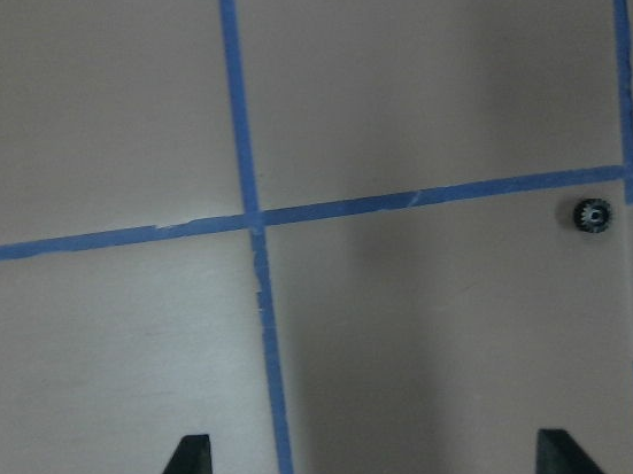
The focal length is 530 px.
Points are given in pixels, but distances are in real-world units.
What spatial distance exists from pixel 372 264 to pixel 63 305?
8.03 inches

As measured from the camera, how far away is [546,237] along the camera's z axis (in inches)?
13.41

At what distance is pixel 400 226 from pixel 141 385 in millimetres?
200

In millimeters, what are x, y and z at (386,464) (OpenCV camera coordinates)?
(47, 153, 352)

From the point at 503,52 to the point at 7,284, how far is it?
0.352m

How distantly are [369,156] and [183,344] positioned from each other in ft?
0.567

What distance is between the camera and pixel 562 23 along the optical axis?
0.333 m

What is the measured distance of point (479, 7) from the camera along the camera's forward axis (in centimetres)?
33.3

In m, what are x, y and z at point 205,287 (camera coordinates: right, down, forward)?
(-0.073, 0.033, 0.349)

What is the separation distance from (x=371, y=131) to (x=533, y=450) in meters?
0.242

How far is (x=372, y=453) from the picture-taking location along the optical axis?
352 mm

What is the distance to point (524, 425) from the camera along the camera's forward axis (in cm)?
34.8

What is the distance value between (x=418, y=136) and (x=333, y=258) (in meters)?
0.095

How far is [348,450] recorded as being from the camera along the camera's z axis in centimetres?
35.3

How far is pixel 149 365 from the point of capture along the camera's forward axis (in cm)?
35.3

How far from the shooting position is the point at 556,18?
333 millimetres

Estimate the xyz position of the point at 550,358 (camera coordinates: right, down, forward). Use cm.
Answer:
(15.4, 8.0, 34.5)

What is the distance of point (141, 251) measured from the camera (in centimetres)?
34.8
